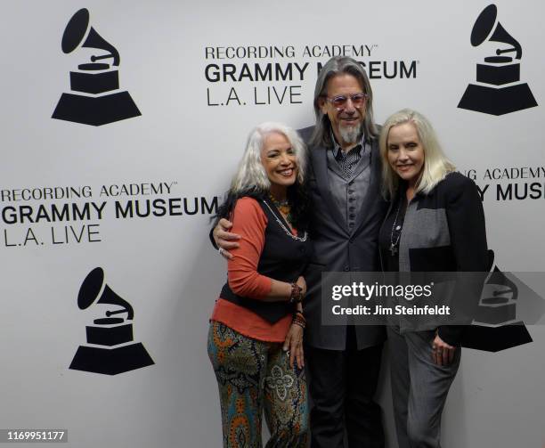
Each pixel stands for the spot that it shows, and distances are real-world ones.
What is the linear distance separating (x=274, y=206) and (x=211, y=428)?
114cm

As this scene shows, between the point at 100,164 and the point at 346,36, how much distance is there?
1128 millimetres

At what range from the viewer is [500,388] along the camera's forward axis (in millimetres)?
2400

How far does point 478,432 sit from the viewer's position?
7.92 ft

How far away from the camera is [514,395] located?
240 cm

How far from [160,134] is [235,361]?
97 centimetres

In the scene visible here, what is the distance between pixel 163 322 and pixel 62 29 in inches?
49.3

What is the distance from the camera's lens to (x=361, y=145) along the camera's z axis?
6.52 ft

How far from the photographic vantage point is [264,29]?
216cm

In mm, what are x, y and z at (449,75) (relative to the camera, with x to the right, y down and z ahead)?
(730, -615, 2209)

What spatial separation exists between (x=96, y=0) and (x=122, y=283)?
1139mm

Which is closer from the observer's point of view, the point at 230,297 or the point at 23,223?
the point at 230,297

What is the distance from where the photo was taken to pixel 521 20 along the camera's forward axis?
2.21 m

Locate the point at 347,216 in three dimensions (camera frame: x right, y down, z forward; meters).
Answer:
(0.28, -0.03, 1.96)

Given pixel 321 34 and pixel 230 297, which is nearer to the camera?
pixel 230 297

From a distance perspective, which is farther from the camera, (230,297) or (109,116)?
(109,116)

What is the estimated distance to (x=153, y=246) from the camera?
88.0 inches

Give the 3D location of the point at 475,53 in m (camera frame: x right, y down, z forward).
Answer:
(0.83, -0.70, 2.20)

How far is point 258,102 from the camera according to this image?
2.20 meters

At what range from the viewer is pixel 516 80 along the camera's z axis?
2234 mm

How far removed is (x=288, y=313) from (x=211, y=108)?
2.94 feet
